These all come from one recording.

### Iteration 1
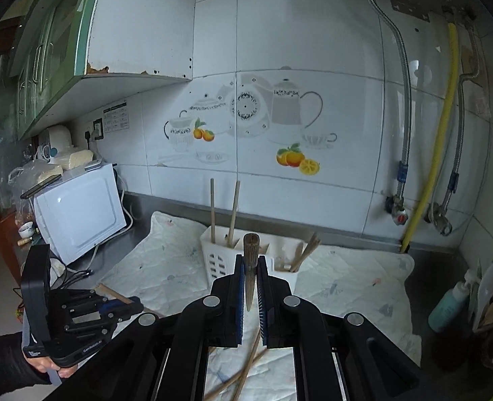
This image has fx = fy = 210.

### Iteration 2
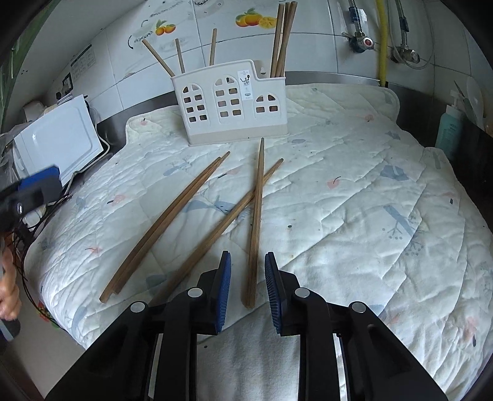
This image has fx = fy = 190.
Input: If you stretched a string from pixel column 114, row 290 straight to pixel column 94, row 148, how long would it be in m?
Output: 0.606 meters
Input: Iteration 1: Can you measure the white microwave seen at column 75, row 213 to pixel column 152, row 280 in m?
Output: 0.331 meters
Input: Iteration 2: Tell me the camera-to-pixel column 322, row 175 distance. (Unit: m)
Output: 0.205 meters
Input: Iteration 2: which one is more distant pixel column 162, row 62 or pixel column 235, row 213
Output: pixel column 162, row 62
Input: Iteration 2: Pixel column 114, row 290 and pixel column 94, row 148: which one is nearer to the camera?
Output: pixel column 114, row 290
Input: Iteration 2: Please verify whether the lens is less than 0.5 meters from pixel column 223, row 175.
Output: yes
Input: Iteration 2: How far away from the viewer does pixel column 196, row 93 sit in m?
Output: 0.269 meters
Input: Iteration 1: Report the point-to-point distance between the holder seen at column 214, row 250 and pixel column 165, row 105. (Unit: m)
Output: 0.424 meters
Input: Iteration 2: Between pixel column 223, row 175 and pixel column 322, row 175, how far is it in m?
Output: 0.121 meters
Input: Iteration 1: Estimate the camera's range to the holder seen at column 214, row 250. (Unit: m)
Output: 0.376 meters
